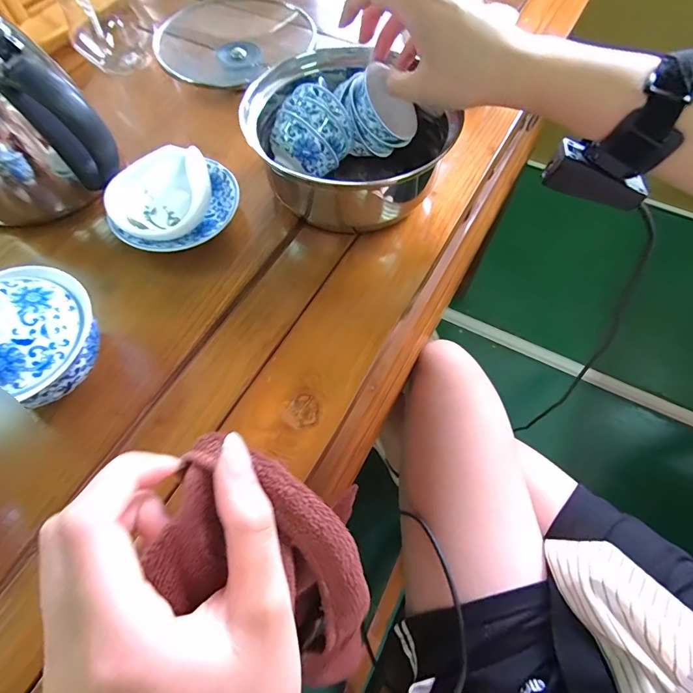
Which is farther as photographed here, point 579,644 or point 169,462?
point 579,644

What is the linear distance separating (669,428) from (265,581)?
1.387 metres

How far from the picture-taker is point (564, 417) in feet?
3.932

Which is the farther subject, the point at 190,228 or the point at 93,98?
the point at 93,98

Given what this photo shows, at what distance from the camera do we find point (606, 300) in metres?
1.198

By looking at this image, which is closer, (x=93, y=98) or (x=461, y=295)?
(x=93, y=98)

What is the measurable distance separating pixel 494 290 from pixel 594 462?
1.922 feet

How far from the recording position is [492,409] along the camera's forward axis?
460 millimetres

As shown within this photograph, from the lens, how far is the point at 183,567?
137mm

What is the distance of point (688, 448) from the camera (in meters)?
1.118

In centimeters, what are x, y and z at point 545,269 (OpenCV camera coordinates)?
(59.4, -23.0, 118.5)

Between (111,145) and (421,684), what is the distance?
20.24 inches

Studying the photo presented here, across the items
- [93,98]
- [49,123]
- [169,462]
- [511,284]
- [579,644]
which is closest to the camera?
[169,462]

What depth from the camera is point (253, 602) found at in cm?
13.1

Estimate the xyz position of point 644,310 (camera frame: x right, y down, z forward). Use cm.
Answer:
(87.9, -10.7, 117.1)

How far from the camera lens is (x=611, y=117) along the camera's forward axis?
0.249m

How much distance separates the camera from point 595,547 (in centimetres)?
37.1

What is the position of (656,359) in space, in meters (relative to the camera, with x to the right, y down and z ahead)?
(0.974, 0.040, 1.246)

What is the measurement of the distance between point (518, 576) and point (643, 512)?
102.2cm

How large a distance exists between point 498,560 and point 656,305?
1.121m

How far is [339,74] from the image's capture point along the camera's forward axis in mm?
359

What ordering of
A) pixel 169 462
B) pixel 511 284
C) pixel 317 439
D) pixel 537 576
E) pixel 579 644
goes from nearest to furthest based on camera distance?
1. pixel 169 462
2. pixel 317 439
3. pixel 579 644
4. pixel 537 576
5. pixel 511 284

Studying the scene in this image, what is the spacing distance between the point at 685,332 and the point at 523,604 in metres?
1.184
